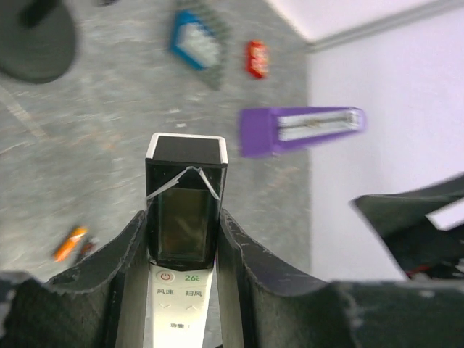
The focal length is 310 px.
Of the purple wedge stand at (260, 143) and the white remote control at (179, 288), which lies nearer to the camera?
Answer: white remote control
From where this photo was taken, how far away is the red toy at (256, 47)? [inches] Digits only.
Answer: 24.9
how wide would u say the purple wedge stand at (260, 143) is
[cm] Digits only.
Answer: 7.1
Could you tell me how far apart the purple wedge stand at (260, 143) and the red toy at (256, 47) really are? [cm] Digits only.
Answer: 21.0
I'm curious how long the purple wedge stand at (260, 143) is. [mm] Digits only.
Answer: 208
